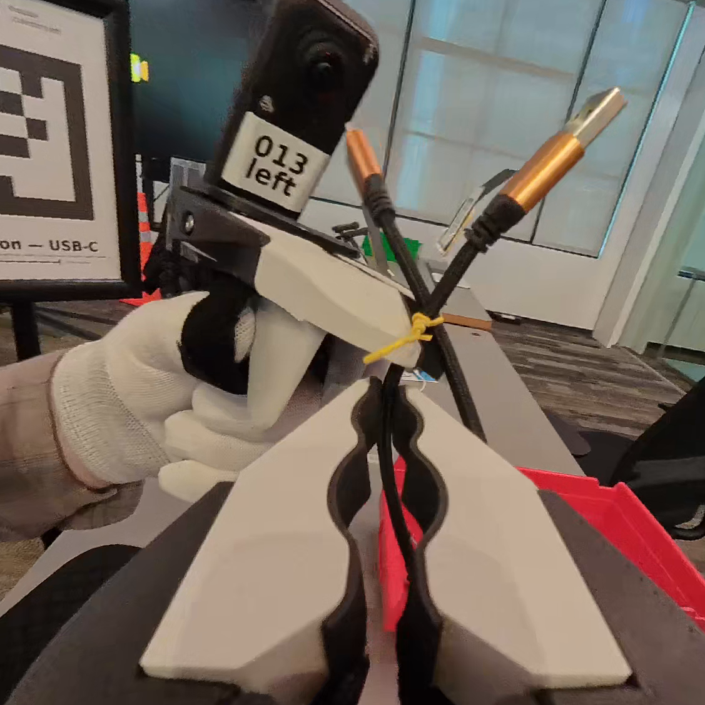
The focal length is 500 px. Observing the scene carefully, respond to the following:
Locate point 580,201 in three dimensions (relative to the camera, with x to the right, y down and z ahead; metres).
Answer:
(2.199, -1.358, 4.998)

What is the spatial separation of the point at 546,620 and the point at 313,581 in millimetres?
34

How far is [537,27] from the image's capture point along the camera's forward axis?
15.215 feet

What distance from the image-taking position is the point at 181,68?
134.93 inches

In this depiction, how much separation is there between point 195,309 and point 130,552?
0.394 meters

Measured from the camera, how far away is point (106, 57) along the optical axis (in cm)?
61.5

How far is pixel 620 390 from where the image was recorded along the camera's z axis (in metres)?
3.734

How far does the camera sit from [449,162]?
195.71 inches

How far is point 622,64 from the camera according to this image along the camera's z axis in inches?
183.63

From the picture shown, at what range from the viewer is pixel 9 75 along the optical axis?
56.8cm

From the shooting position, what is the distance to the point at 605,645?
0.194ft

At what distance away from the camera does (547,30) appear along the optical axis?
182.51 inches

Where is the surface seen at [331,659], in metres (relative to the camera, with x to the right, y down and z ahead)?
(-0.003, 0.043, 0.064)

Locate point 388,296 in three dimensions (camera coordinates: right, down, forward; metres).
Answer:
(0.010, -0.013, 0.138)
